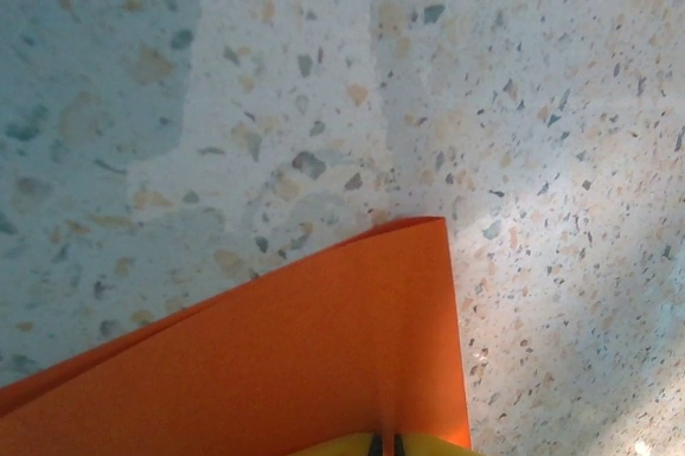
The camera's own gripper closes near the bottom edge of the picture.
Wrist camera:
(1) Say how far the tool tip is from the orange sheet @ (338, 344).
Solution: 3.1 cm
